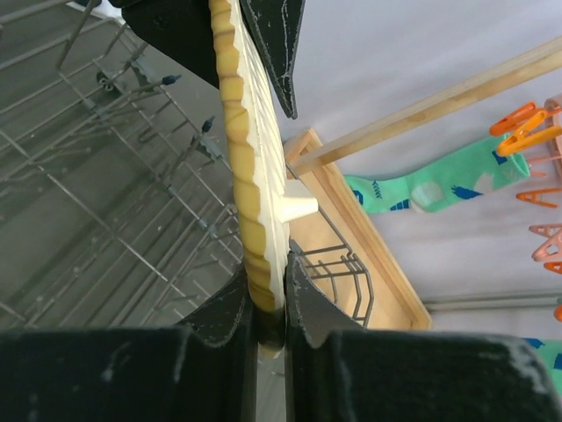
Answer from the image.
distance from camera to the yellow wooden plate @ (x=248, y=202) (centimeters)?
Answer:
8.4 centimeters
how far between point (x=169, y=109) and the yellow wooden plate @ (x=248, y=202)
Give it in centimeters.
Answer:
46.1 centimeters
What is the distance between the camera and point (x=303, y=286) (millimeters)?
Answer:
105 millimeters
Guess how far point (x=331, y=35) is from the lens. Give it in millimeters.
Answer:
531 millimeters
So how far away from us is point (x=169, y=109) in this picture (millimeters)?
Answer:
494 millimeters
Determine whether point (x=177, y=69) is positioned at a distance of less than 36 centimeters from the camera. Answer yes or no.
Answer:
no
